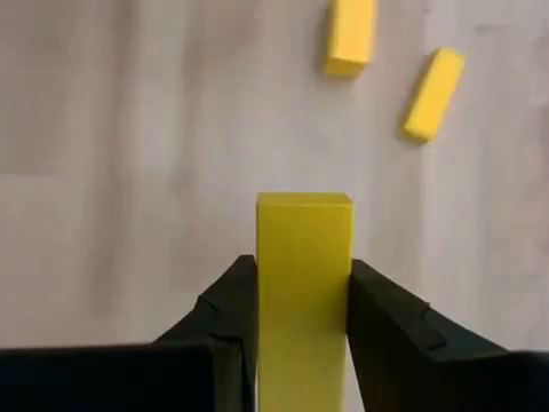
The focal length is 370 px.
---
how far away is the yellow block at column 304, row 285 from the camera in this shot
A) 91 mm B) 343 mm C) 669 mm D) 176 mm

A

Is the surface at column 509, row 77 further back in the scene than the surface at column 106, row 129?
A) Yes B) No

A

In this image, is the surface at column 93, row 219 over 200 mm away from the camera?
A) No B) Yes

B

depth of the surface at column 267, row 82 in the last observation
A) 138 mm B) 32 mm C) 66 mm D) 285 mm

D

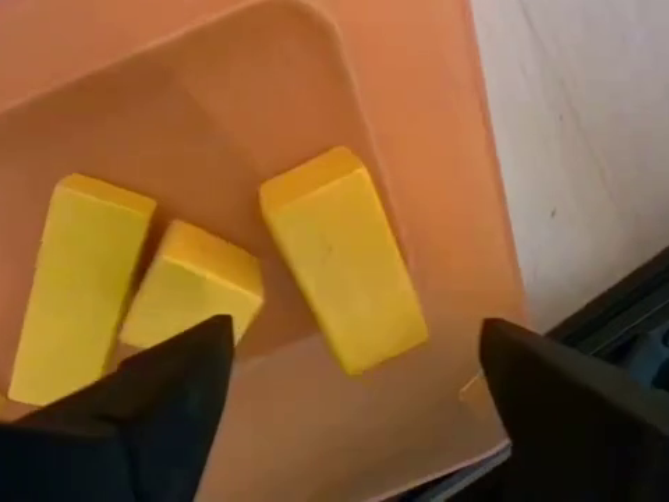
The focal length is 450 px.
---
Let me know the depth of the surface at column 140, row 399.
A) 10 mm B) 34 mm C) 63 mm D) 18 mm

C

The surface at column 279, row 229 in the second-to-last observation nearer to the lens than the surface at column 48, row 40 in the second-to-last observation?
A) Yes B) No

A

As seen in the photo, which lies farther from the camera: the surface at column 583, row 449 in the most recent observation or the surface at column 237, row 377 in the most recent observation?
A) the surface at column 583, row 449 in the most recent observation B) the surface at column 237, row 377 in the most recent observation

B

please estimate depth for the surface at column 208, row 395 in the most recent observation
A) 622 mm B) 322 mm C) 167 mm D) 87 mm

D

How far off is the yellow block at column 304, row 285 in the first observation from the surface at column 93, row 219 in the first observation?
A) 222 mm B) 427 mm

A

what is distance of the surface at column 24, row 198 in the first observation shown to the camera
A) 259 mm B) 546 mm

A

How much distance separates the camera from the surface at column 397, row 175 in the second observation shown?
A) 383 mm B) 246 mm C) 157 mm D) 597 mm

C

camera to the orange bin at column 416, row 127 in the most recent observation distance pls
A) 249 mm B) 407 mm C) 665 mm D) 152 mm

D

